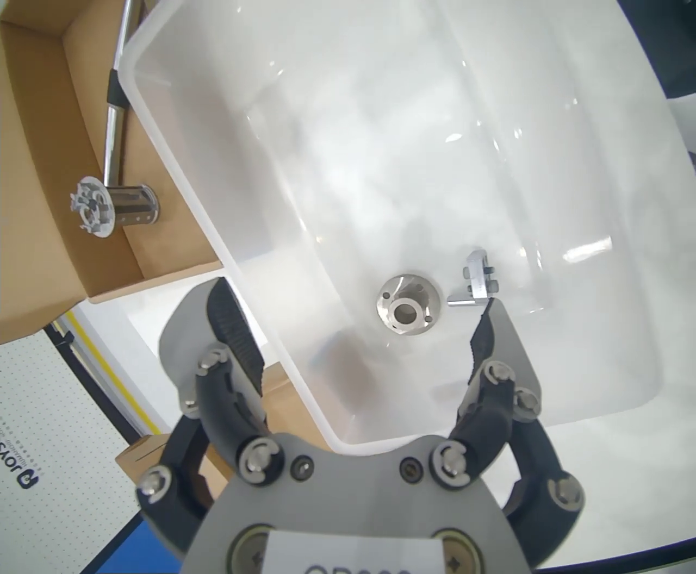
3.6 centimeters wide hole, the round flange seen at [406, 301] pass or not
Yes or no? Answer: no
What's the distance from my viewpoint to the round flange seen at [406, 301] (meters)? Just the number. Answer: 0.217
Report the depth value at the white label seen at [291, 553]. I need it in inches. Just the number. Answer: 1.9
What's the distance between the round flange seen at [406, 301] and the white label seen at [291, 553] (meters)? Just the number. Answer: 0.186
